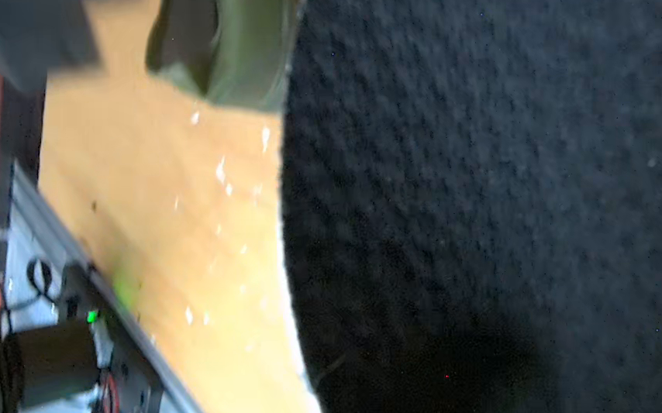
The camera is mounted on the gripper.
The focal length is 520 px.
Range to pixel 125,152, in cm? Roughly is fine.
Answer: Roughly 50 centimetres from the viewpoint.
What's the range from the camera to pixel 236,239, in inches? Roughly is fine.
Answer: That's 14 inches.
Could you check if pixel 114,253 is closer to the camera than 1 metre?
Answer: yes
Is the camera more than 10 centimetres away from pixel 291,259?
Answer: no
